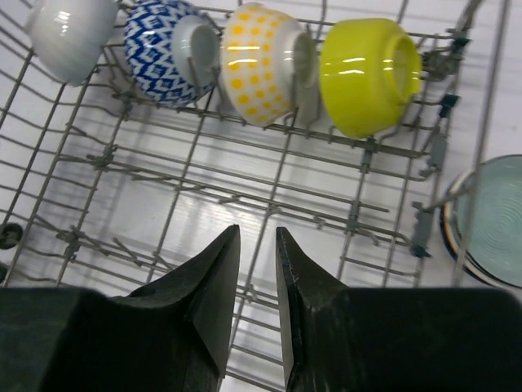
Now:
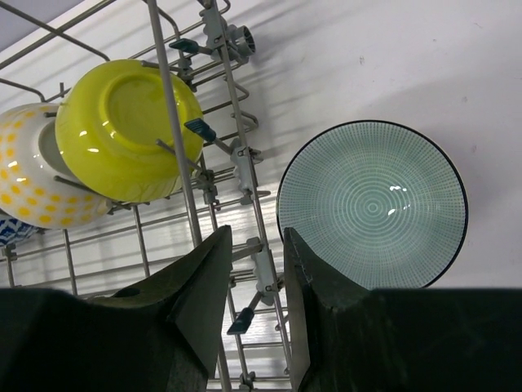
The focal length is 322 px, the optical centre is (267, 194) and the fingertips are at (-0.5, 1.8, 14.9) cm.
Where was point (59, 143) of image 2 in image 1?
[324, 54]
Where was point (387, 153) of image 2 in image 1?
out of view
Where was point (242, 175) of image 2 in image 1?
[436, 155]
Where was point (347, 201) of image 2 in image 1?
[483, 214]
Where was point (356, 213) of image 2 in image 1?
[486, 226]
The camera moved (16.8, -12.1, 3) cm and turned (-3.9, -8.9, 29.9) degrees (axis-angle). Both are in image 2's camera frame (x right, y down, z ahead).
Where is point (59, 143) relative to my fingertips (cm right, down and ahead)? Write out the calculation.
Same point in image 1: (324, 54)
Lens distortion: small
Corrected for the turn = (324, 54) rotated by (3.9, 8.9, -29.9) degrees = (289, 1)
Parallax in x = 289 - 59 = 230 px
Pixels from centre = 289 - 267 = 22 px
Depth = (focal length · move right - pixels from centre · move ahead) / parallax = (322 · 16.8 - 22 · 3) / 230 = (5409.6 - 66) / 230 = 5343.6 / 230 = 23.2 cm
Right of the camera ≈ -15.2 cm
Down from the camera ≈ -3.7 cm
Offset = (right, down, depth) - fingertips = (-15.2, -3.7, 23.2) - (-0.5, 1.8, 14.9) = (-14.7, -5.5, 8.3) cm
Would the fingertips close on that exact spot? no
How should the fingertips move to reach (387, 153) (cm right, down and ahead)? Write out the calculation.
Same point in image 1: out of view, so can't triangulate
Estimated depth ≈ 20.7 cm
Right of the camera = (x - centre x) · depth / focal length = (387 - 267) · 20.7 / 322 = 7.7 cm
Down from the camera = (y - centre y) · depth / focal length = (153 - 194) · 20.7 / 322 = -2.6 cm
Offset = (right, down, depth) - fingertips = (7.7, -2.6, 20.7) - (-0.5, 1.8, 14.9) = (8.2, -4.4, 5.8) cm
Would the fingertips close on that exact spot? no
